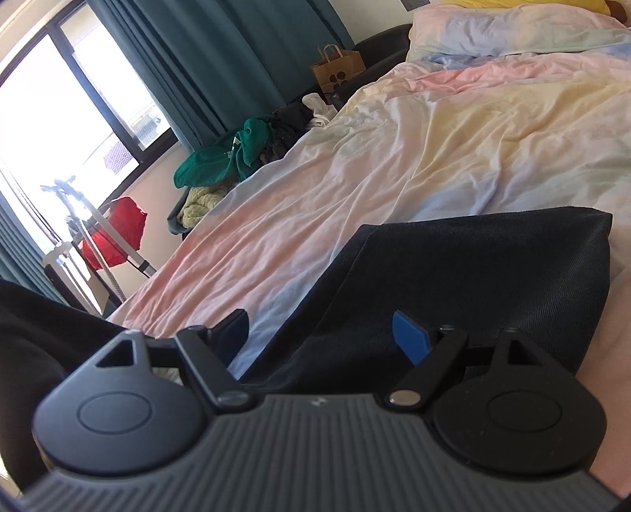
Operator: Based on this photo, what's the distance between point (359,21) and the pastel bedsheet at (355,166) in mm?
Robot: 1694
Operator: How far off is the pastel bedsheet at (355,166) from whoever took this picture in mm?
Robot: 490
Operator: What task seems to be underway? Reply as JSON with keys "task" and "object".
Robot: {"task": "handling or spreading fabric on a bed", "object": "black cloth"}
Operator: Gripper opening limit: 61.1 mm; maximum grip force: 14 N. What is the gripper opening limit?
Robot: 61.1 mm
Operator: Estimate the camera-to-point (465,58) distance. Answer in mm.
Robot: 598
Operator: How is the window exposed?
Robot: Overexposed, mostly blown out to white
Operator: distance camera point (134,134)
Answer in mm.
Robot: 1493
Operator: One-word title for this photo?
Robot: Bedroom
